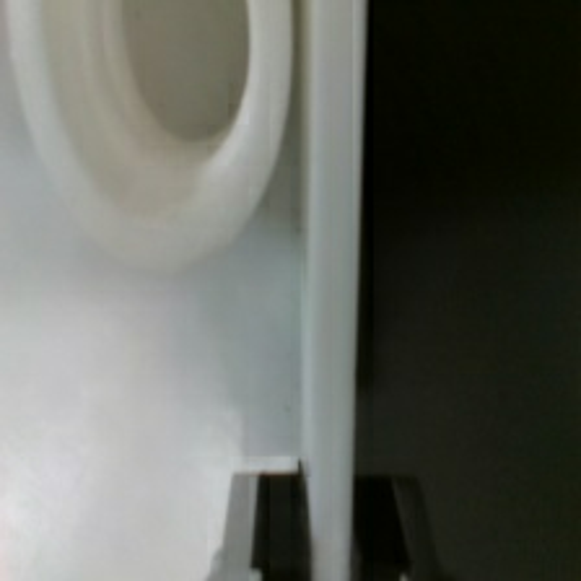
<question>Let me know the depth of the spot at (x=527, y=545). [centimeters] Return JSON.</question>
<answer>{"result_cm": 11.2}</answer>
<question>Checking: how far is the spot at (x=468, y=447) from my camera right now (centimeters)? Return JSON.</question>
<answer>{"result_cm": 10.4}</answer>
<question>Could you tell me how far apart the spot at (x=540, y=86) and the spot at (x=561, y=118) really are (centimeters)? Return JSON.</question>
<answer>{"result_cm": 0.7}</answer>
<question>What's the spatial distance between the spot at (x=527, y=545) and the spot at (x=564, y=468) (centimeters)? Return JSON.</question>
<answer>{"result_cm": 1.6}</answer>
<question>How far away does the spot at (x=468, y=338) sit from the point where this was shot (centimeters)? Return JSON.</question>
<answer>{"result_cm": 9.7}</answer>
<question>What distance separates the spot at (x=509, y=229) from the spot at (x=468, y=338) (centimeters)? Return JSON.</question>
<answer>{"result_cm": 1.7}</answer>
